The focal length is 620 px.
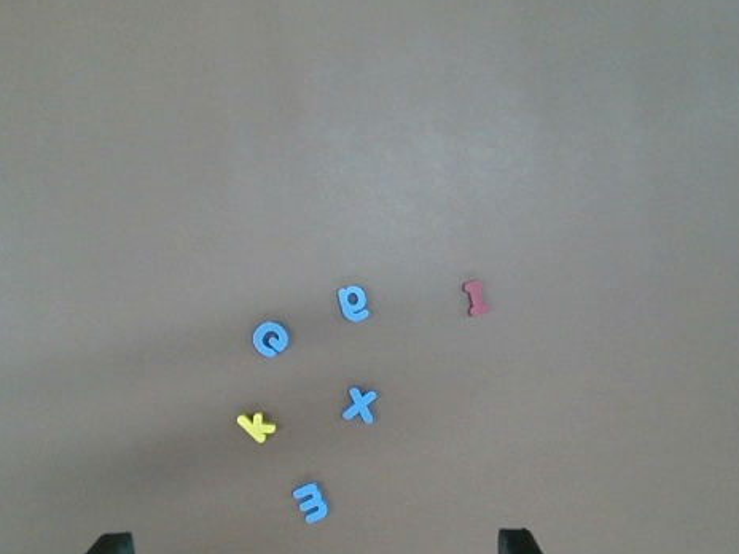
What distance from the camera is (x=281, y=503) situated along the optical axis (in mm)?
584

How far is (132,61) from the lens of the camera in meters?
0.556

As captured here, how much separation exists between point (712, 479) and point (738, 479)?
1.03 inches

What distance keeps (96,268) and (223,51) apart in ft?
0.748

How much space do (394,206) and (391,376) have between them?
0.524 feet

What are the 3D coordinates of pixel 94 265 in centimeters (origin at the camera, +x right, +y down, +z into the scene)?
(-25.4, -1.1, 56.4)

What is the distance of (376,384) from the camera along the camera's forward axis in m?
0.582

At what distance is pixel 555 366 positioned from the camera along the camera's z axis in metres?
0.588

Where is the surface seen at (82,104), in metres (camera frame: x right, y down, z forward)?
(-0.258, -0.155, 0.556)

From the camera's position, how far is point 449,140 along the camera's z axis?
1.876ft

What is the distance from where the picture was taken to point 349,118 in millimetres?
567

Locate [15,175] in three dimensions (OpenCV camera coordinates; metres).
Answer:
(-0.322, -0.092, 0.556)

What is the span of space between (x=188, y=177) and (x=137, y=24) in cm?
14.0

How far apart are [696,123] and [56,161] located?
58.7 cm

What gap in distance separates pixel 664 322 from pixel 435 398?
231 millimetres

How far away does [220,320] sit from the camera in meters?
0.572

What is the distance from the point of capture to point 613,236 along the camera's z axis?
0.583m

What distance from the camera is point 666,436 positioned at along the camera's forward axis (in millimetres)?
597
